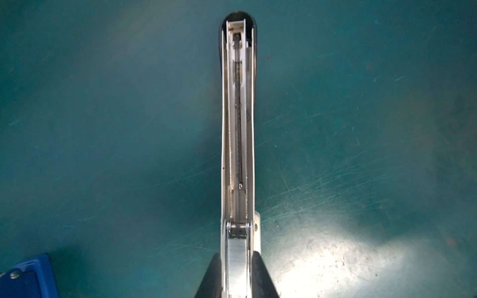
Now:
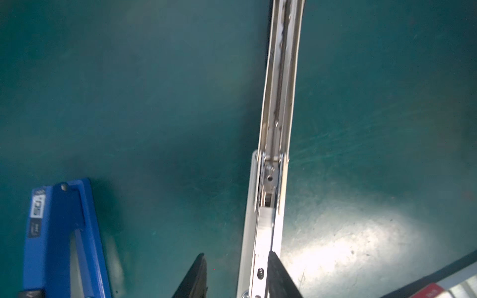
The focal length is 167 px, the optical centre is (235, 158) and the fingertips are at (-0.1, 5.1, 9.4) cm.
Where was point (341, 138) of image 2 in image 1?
[313, 190]
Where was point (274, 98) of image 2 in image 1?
[234, 160]
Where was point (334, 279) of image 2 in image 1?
out of view
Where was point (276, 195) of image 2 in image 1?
[246, 267]
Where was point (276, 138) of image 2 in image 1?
[240, 201]
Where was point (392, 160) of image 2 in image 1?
[369, 209]
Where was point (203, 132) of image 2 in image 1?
[167, 194]
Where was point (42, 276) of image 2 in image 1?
out of view
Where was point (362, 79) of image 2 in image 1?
[327, 127]
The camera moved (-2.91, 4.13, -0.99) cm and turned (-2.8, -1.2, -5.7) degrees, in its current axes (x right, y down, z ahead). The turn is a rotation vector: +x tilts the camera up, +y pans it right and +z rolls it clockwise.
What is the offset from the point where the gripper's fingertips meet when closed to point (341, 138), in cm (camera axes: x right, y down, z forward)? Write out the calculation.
In image 1: (313, 190)
Lens distortion: small
Corrected for the turn = (313, 190) rotated by (2.8, 1.2, 5.7) degrees = (313, 190)
Parallax in y = 190 − 138 = 52 px
Pixels from centre = 190 − 158 = 32 px
Depth = (focal length × move down − pixels from centre × move ahead) ÷ parallax = (167 × 4.13 − 32 × (-0.99)) ÷ 52 = (689.71 − (-31.68)) ÷ 52 = 721.39 ÷ 52 = 13.9 cm
Right of the camera = (x − centre x) × depth ÷ focal length = (341 − 235) × 13.9 ÷ 167 = 8.8 cm
Down from the camera = (y − centre y) × depth ÷ focal length = (138 − 158) × 13.9 ÷ 167 = -1.7 cm
From the fingertips = (right, down, depth) − fingertips = (8.8, -1.7, 13.9) − (-0.1, 5.1, 9.4) = (8.9, -6.8, 4.5) cm
Is that point where the fingertips would close? no
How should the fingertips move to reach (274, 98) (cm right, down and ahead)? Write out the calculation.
In image 1: (234, 160)
Lens distortion: small, but non-square pixels can throw off triangulation
Estimated depth ≈ 13.3 cm
Right of the camera ≈ 3.1 cm
Down from the camera ≈ -4.4 cm
From the fingertips = (right, down, depth) − fingertips = (3.1, -4.4, 13.3) − (-0.1, 5.1, 9.4) = (3.2, -9.5, 3.9) cm
Is that point where the fingertips would close? no
